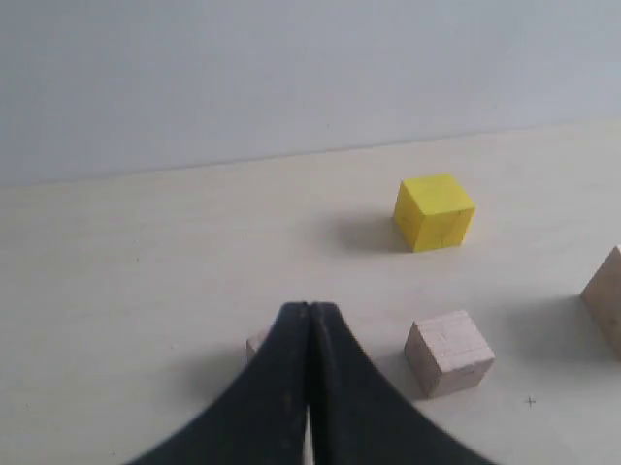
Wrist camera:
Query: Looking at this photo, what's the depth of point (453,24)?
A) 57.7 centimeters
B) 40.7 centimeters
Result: A
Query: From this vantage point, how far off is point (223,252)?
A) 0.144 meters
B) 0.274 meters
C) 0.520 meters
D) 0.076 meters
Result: C
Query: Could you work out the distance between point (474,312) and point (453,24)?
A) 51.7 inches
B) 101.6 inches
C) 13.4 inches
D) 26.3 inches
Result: C
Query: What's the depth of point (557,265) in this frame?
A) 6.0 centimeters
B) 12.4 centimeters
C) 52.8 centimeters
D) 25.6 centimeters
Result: C
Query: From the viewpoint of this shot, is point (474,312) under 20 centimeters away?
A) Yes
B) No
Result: B
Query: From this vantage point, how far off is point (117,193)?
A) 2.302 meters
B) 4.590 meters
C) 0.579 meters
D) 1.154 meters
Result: C
